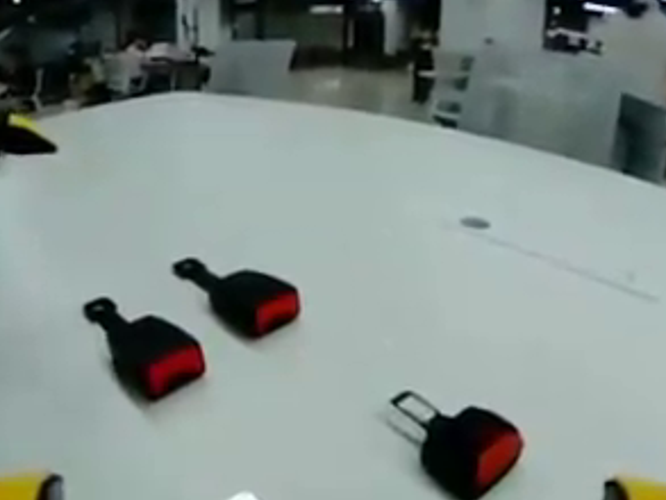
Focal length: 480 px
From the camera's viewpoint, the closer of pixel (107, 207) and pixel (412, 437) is pixel (412, 437).
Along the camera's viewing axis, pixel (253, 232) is 563 millimeters out.
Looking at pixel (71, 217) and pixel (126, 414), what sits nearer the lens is pixel (126, 414).
